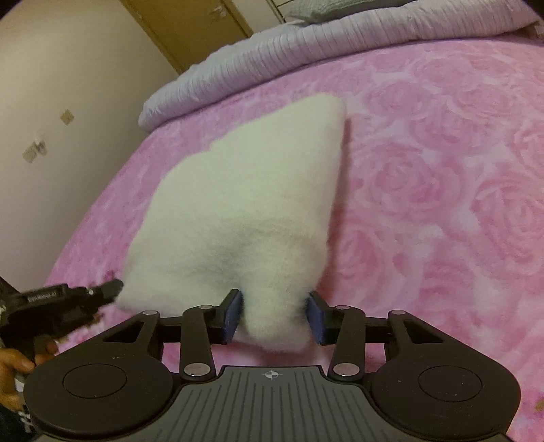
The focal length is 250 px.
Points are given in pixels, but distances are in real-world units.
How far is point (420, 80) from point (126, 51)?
2475 mm

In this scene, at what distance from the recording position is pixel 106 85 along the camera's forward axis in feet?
4.730

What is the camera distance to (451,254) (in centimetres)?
15.3

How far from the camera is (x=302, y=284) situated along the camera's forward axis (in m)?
0.128

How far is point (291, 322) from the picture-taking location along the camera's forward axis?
12.2 cm

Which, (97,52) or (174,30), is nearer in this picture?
(97,52)

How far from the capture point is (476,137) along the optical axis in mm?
202

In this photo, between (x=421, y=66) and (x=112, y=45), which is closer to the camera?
(x=421, y=66)

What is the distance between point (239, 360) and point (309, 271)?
0.100 meters

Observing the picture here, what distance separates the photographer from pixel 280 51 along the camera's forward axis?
1.914ft

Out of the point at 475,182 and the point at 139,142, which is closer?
the point at 475,182

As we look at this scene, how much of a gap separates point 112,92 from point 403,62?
2085 millimetres

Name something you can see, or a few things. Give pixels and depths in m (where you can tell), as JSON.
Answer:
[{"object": "white fluffy garment", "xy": [245, 197]}, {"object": "wall", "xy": [68, 102]}, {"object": "pink rose-patterned blanket", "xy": [442, 204], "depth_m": 0.182}]

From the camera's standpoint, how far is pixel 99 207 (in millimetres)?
723

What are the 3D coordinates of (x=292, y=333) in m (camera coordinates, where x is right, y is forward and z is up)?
(0.011, 0.123, -0.053)

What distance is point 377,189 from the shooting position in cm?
22.6

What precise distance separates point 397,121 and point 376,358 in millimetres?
296

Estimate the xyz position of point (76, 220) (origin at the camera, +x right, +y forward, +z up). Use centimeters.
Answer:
(-124.2, 122.9, 7.2)
